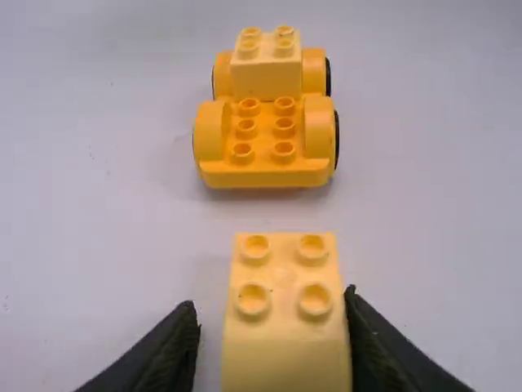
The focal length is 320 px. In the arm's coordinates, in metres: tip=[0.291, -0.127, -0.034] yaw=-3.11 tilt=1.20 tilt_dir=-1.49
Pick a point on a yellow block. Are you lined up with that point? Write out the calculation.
Yellow block: pixel (287, 342)
Spot straight below the gripper: (269, 314)
Offset right in the picture ≈ 0.007 m
Offset up in the picture ≈ -0.012 m
Picture right, in the arm's axes = (cos(yaw), sin(yaw)) = (cos(-3.11), sin(-3.11)) = (-1.000, -0.032)
Picture up, in the arm's axes = (-sin(yaw), cos(yaw)) = (0.032, -1.000)
Move = offset right * picture right + offset up * picture up = 0.007 * (-1.000, -0.032) + (-0.012) * (0.032, -1.000) = (-0.007, 0.012) m
Goal = tip + move = (0.291, -0.127) + (-0.007, 0.012) = (0.284, -0.115) m
Distance to move = sqrt((-0.007)^2 + 0.012^2) = 0.014 m
Lined up (within 0.02 m)? 0.014 < 0.02, so yes
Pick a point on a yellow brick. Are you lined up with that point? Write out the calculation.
Yellow brick: pixel (267, 59)
Spot straight below the gripper: (269, 314)
Offset right in the picture ≈ 0.003 m
Offset up in the picture ≈ 0.100 m
Picture right, in the arm's axes = (cos(yaw), sin(yaw)) = (cos(-3.11), sin(-3.11)) = (-1.000, -0.032)
Picture up, in the arm's axes = (-sin(yaw), cos(yaw)) = (0.032, -1.000)
Move = offset right * picture right + offset up * picture up = 0.003 * (-1.000, -0.032) + 0.100 * (0.032, -1.000) = (0.000, -0.100) m
Goal = tip + move = (0.291, -0.127) + (0.000, -0.100) = (0.291, -0.227) m
Distance to move = sqrt(0.000^2 + (-0.100)^2) = 0.100 m
Lined up (within 0.02 m)? 0.100 >= 0.02, so no
